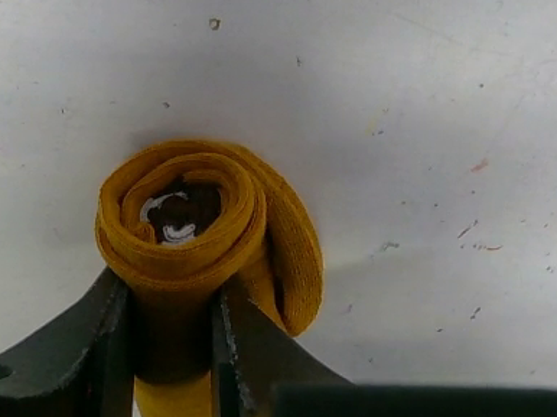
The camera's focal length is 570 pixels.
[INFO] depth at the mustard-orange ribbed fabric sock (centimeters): 12.1
